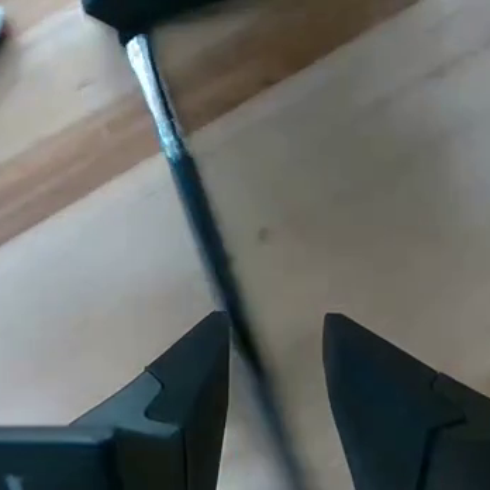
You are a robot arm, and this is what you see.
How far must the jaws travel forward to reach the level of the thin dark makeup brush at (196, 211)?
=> 13 mm
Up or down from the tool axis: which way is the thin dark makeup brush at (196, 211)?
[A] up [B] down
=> [A]
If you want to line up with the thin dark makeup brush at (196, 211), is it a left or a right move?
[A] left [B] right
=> [A]
